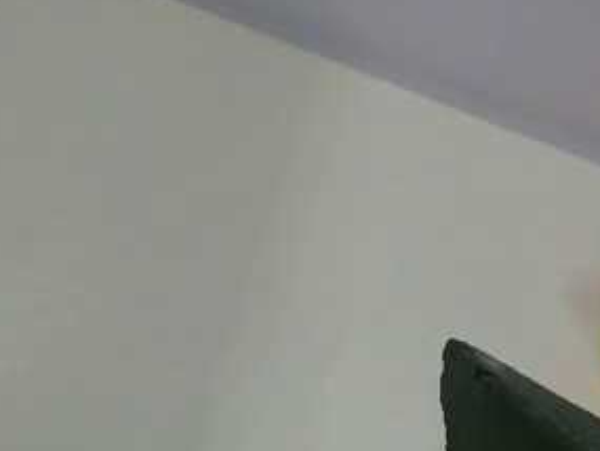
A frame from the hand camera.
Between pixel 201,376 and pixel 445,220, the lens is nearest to pixel 201,376.
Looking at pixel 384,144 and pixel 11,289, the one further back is pixel 384,144.
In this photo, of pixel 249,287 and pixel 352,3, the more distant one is pixel 352,3.
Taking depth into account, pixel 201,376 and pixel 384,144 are 0.29 m apart.
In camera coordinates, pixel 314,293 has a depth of 0.56 m.
